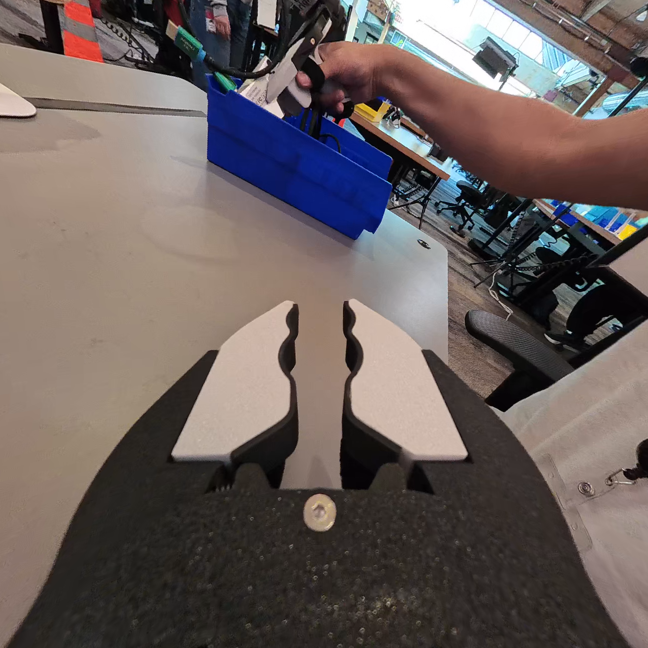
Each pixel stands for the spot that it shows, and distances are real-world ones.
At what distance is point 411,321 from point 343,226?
0.627 ft

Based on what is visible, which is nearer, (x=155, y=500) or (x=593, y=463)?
(x=155, y=500)

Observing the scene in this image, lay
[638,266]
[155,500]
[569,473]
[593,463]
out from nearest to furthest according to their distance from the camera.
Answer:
[155,500], [593,463], [569,473], [638,266]

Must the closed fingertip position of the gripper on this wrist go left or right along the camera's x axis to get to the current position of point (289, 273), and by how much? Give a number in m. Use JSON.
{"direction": "left", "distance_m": 0.039}

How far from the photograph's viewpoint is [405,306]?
38.5 cm

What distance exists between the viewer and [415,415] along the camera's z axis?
7.1cm

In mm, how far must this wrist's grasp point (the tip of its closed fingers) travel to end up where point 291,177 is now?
337

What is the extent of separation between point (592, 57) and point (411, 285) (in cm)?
792.0

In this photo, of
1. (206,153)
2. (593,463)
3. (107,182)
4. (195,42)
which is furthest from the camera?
(206,153)

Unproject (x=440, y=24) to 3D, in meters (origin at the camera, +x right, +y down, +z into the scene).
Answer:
(2.126, -5.446, 4.943)

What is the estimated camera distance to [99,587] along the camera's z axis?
1.60 inches

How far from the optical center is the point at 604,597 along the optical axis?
187mm

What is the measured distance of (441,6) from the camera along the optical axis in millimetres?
4844

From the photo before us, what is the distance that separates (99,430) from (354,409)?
0.15 metres

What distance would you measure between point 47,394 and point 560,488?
0.37 meters

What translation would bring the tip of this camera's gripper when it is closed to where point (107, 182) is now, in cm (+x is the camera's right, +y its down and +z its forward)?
(-22.7, -13.9, 14.3)

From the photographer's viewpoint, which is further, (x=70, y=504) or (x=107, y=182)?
(x=107, y=182)

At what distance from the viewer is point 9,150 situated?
257 millimetres

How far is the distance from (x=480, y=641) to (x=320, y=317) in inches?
10.21

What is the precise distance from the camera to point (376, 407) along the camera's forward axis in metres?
0.07

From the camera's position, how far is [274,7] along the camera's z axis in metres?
1.42

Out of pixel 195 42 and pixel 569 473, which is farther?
pixel 195 42

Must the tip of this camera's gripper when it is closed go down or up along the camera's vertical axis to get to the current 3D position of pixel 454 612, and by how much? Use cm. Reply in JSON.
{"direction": "down", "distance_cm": 5.1}

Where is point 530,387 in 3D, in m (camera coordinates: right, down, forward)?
(0.352, 0.108, 0.463)

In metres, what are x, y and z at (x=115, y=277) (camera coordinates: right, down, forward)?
(-0.165, -0.037, 0.215)

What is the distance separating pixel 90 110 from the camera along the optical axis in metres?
0.37

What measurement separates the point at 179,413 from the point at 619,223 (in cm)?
295.1
